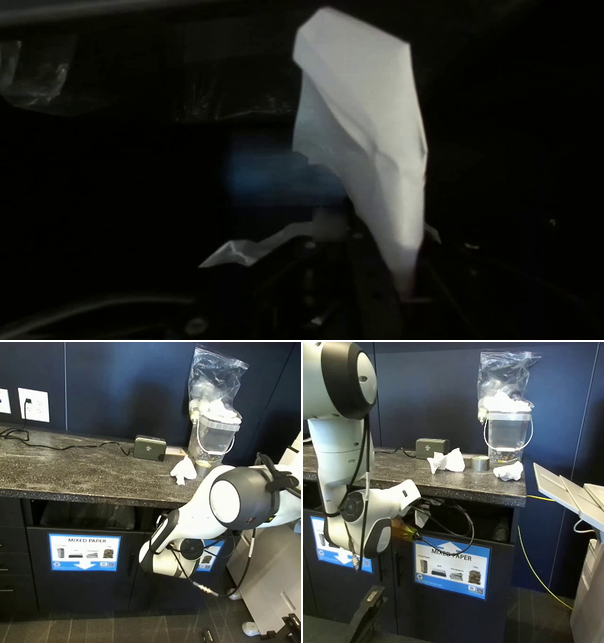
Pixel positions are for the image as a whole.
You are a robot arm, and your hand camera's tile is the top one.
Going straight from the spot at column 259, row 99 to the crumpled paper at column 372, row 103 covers 41.1 centimetres.
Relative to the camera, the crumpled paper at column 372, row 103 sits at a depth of 11.6 centimetres.
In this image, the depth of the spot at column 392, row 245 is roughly 11.7 centimetres.
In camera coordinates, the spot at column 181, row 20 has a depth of 12.3 centimetres.
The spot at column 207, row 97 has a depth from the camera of 51.5 centimetres.
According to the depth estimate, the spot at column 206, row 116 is 52.0 centimetres from the camera.
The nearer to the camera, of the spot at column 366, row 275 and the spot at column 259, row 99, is the spot at column 366, row 275.
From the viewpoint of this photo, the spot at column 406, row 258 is 11.5 centimetres away.
